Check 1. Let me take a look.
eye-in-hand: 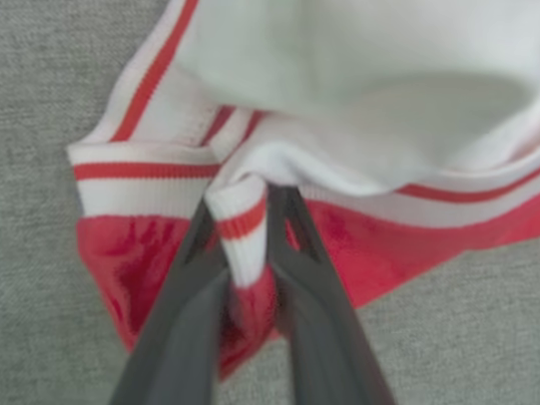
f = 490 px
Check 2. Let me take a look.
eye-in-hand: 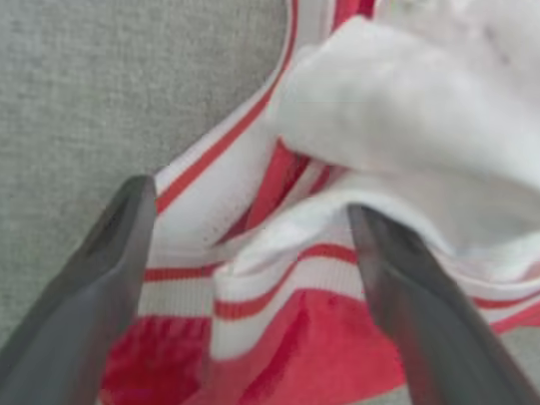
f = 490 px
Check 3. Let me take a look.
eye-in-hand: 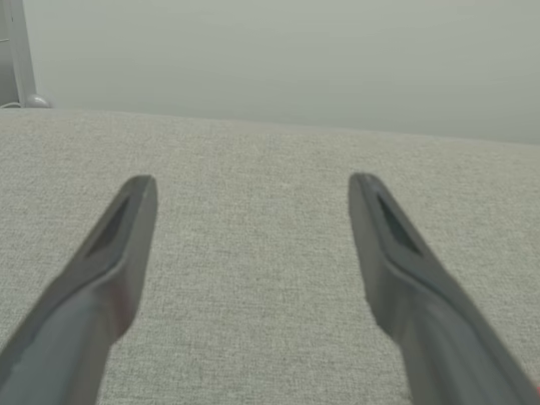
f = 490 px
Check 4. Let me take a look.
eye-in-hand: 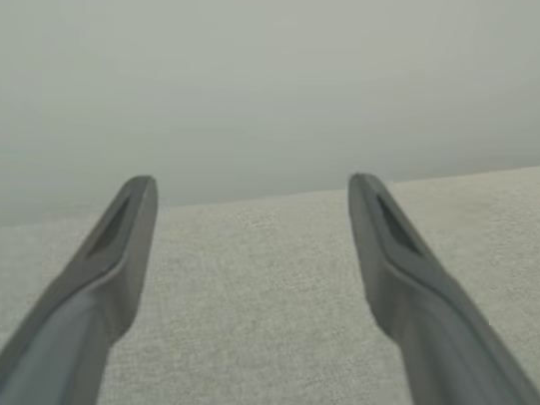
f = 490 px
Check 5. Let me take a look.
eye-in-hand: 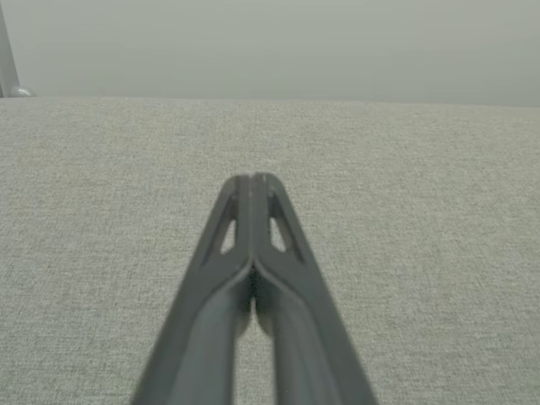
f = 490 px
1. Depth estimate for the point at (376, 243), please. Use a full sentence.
From the lens, the point at (376, 243) is about 29.0 cm away.
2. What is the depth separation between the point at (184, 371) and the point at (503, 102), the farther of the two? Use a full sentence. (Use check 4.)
The camera's distance to the point at (503, 102) is greater than its distance to the point at (184, 371) by 44.9 cm.
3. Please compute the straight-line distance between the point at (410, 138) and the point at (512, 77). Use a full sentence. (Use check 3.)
The distance of the point at (410, 138) from the point at (512, 77) is about 30.0 cm.
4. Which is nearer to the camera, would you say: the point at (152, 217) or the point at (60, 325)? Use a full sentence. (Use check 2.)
The point at (152, 217) and the point at (60, 325) differ in depth, and the closer of them is the point at (60, 325).
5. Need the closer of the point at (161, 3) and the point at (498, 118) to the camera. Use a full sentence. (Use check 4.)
Of the two, the point at (161, 3) and the point at (498, 118), the one nearest the camera is the point at (161, 3).
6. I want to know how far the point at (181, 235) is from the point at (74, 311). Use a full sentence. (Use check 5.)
Measured in 3D, the distance from the point at (181, 235) to the point at (74, 311) is 7.3 cm.
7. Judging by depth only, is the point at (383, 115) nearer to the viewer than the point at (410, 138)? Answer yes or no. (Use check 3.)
No.
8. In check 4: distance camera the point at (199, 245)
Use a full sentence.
The point at (199, 245) has a depth from the camera of 35.2 cm.
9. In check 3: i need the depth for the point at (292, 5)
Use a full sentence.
The camera sees the point at (292, 5) at a depth of 62.2 cm.
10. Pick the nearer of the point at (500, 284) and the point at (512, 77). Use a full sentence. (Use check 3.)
Of the point at (500, 284) and the point at (512, 77), nearest the camera position is the point at (500, 284).
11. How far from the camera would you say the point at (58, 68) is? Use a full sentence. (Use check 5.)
Measured from the camera, the point at (58, 68) is 66.6 cm away.
